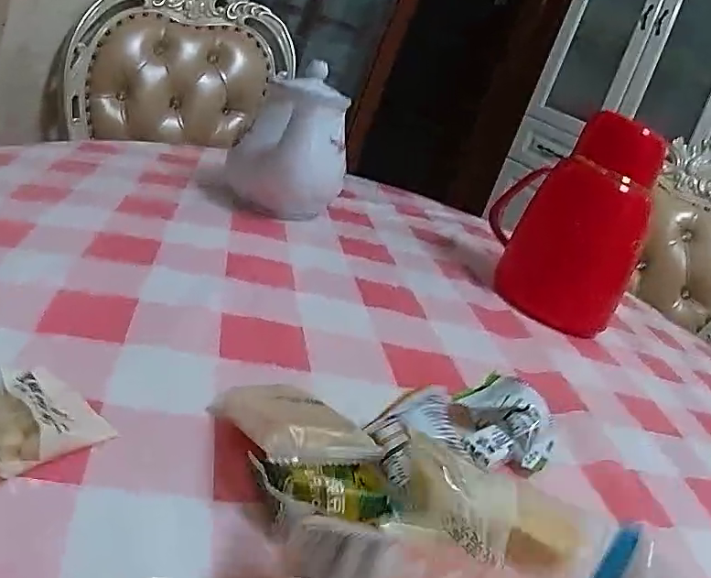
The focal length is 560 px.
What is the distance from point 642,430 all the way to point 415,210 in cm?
50.1

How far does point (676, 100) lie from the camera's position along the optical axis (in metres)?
1.731

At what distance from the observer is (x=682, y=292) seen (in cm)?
106.3

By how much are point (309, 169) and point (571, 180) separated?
253 mm

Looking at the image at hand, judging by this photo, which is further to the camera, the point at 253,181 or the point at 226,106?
the point at 226,106

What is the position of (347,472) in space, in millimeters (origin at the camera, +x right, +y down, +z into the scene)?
(-4, 70, 210)

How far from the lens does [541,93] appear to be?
2.121 m

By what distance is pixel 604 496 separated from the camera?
0.956 feet

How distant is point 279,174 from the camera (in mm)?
536

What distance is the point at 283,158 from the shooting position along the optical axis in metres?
0.528

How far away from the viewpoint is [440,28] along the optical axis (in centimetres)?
226.1

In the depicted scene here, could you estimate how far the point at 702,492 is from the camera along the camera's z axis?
0.333m

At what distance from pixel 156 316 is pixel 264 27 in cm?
109.7

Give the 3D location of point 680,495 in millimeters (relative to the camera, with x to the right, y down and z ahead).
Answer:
(222, 129, 319)

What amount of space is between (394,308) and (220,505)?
269 mm

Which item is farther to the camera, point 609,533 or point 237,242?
point 237,242

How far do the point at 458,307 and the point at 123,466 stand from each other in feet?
1.148

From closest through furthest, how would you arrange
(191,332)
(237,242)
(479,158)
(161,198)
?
(191,332)
(237,242)
(161,198)
(479,158)

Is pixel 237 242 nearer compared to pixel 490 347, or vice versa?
pixel 490 347

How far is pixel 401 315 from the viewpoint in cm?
44.1

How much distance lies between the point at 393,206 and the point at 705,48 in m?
1.662

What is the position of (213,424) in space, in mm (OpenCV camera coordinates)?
(-67, 61, 252)

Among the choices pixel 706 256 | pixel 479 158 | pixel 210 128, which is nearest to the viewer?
pixel 706 256
